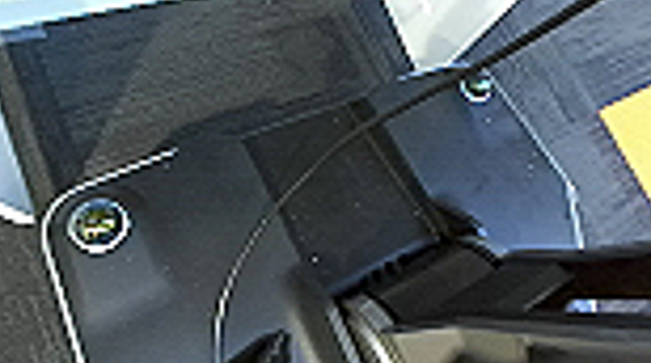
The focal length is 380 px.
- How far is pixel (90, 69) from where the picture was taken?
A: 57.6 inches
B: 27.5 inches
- B
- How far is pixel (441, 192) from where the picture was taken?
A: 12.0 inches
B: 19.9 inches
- B
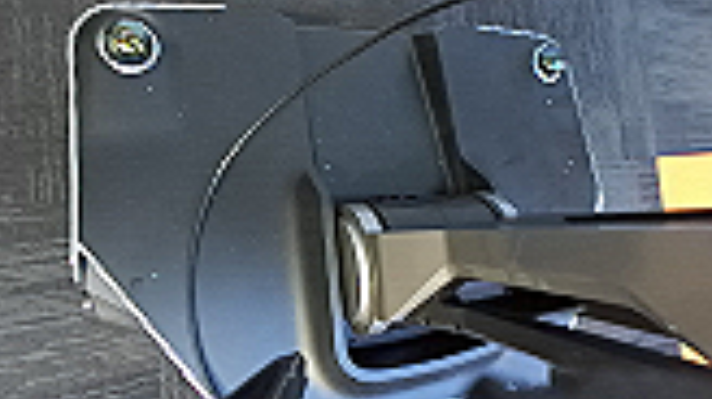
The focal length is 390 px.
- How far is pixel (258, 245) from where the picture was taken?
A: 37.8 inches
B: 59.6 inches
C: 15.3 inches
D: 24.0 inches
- C
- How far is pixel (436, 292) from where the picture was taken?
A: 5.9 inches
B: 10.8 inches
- B
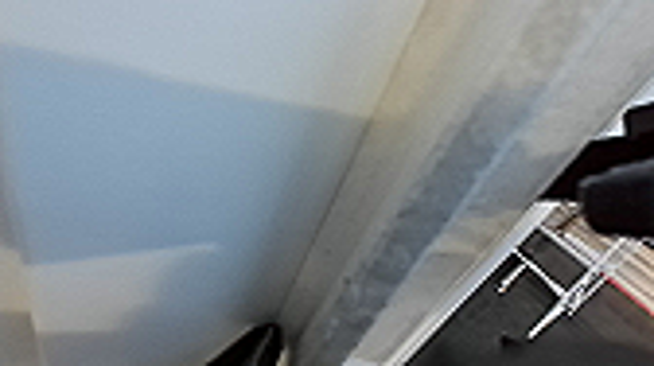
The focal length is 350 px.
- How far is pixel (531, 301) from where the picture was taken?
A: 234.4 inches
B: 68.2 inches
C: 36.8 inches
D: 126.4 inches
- B
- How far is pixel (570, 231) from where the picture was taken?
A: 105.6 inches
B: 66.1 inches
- B
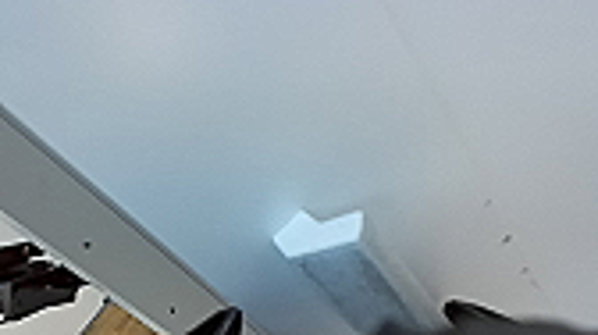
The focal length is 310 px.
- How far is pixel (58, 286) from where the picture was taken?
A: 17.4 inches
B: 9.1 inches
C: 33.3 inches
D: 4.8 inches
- A
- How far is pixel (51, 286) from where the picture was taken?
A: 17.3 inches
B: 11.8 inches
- A
